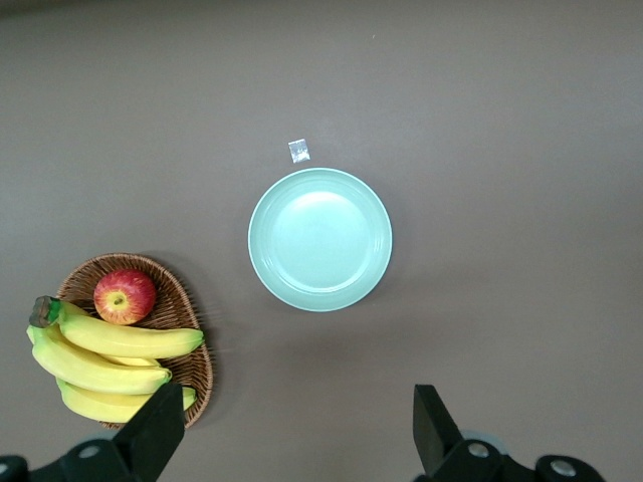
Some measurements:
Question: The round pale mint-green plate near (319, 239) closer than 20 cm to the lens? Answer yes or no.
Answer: no

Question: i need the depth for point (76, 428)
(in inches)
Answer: ~23.7 in

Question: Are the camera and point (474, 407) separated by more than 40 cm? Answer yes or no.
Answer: yes

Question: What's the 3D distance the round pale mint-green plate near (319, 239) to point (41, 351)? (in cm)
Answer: ~37.8 cm

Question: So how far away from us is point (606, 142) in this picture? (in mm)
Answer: ~527 mm

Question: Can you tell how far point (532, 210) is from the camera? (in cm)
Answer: ~54.0 cm

